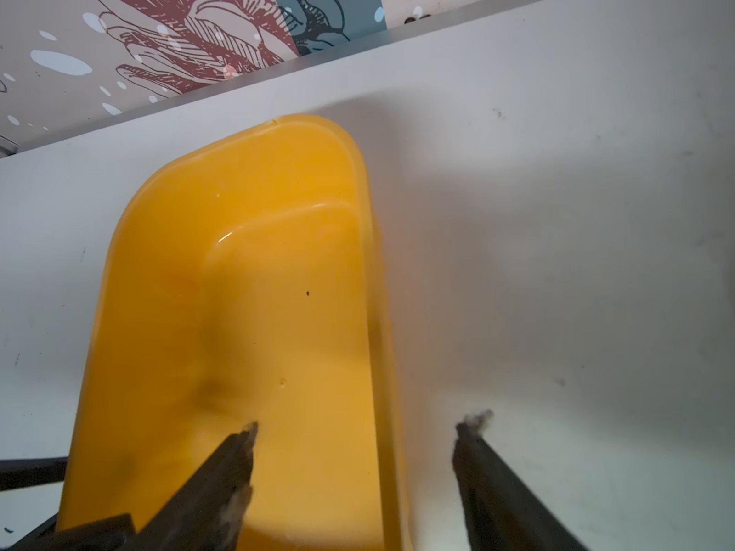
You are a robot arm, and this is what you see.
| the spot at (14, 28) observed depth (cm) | 28.6 |
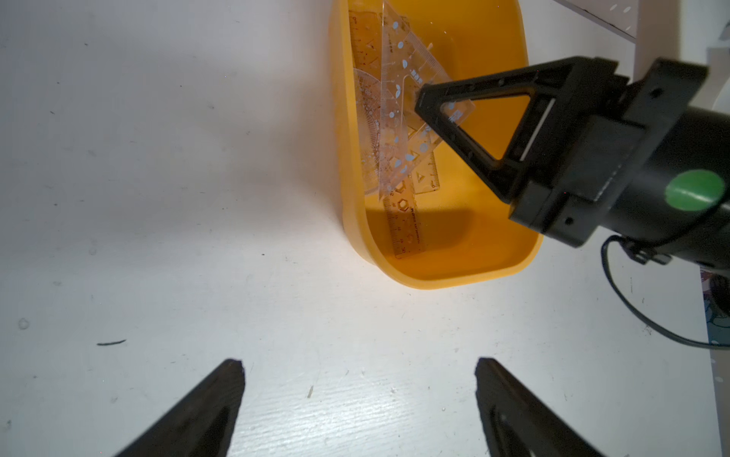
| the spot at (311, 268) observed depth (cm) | 19.8 |
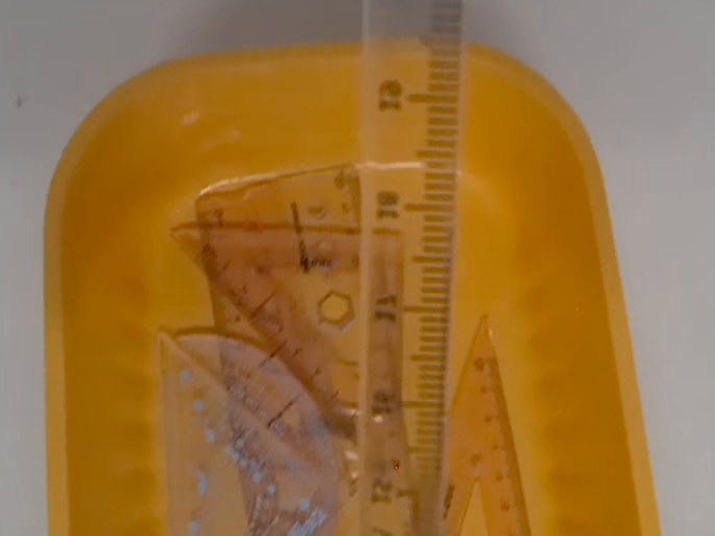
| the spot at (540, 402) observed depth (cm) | 25.3 |
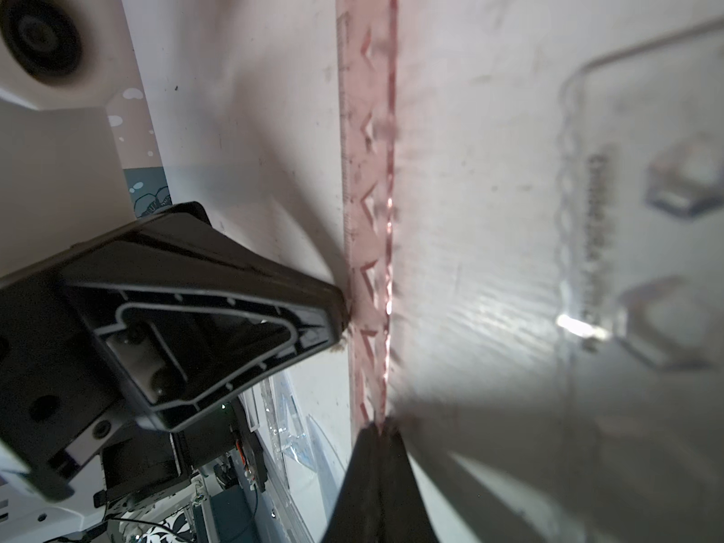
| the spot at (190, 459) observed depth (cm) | 38.0 |
